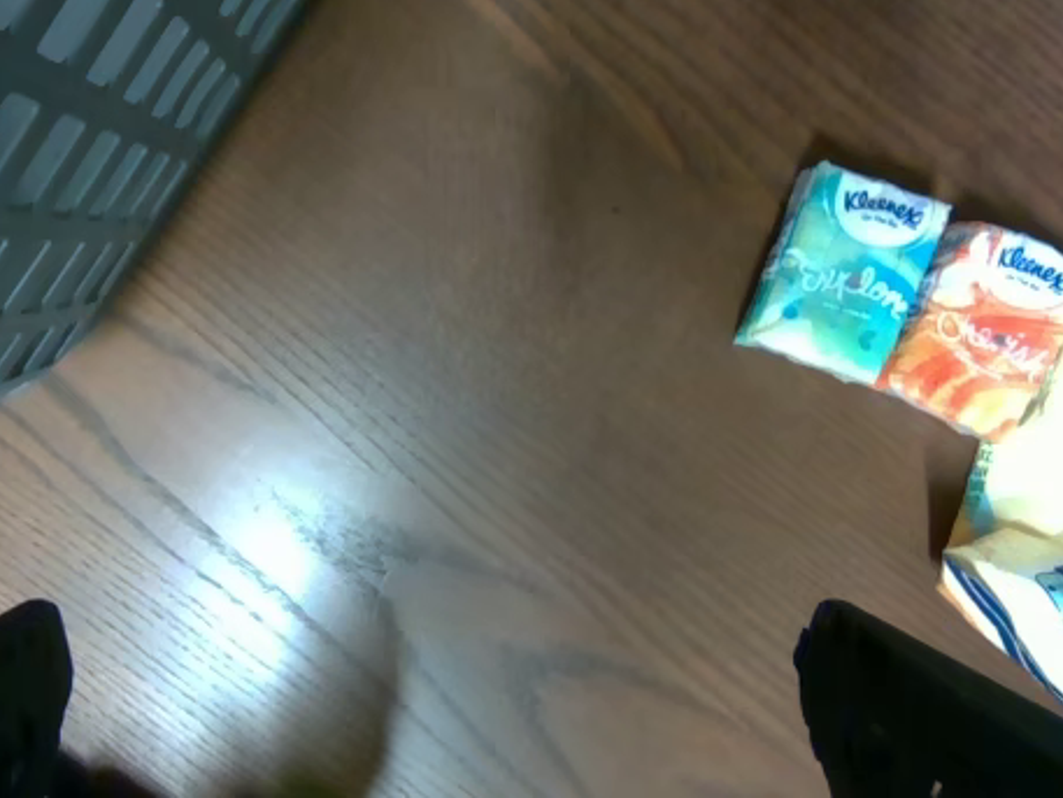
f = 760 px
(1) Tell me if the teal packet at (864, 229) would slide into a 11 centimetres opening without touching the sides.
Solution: yes
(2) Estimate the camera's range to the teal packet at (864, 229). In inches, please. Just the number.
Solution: 11.1
